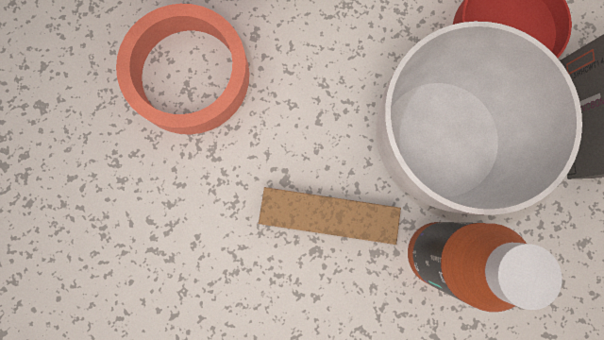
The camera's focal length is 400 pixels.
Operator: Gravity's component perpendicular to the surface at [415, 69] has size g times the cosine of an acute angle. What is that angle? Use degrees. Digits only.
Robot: 80
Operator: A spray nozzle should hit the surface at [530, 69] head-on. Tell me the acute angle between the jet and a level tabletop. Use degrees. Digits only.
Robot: 3
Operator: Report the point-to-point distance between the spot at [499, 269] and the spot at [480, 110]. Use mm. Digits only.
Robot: 168
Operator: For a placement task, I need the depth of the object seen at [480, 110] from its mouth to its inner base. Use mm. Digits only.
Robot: 74
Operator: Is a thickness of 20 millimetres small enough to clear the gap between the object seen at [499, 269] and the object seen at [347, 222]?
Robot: no
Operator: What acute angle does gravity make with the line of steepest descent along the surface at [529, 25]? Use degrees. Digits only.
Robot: 90
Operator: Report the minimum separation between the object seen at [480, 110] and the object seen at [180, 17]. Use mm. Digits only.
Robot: 101
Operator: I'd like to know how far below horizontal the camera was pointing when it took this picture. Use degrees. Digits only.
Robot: 83
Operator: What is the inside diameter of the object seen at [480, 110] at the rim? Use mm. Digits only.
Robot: 112
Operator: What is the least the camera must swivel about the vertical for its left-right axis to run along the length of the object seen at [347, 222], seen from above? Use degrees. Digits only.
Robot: 9
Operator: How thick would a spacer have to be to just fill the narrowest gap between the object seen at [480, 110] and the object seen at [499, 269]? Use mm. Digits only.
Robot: 5
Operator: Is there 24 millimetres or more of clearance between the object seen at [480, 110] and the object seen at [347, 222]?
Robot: no
